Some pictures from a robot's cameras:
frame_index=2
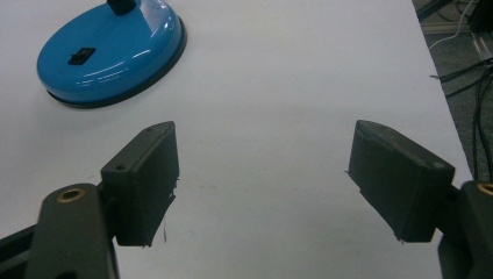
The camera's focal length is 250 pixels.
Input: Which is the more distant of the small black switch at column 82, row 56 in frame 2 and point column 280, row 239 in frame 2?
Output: The small black switch at column 82, row 56 in frame 2
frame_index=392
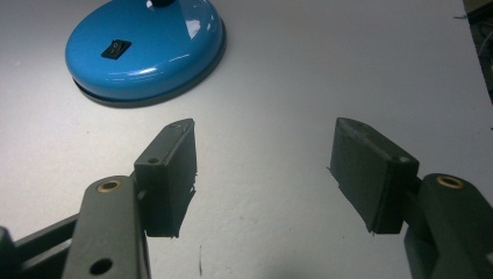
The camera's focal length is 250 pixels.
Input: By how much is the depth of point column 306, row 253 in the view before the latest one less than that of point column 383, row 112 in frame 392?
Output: 0.053 m
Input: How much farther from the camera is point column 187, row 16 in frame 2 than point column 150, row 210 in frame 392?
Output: 0.200 m
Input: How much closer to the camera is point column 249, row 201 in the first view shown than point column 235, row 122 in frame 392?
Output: 0.039 m
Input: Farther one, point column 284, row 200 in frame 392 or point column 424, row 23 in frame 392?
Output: Point column 424, row 23 in frame 392
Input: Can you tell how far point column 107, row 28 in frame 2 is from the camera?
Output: 0.238 m
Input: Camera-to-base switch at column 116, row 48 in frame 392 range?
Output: 0.201 m
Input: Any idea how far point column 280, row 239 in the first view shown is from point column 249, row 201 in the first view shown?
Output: 0.027 m
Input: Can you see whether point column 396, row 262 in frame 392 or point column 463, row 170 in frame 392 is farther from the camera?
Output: Point column 463, row 170 in frame 392
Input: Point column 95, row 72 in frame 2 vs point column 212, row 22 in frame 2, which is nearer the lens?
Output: Point column 95, row 72 in frame 2
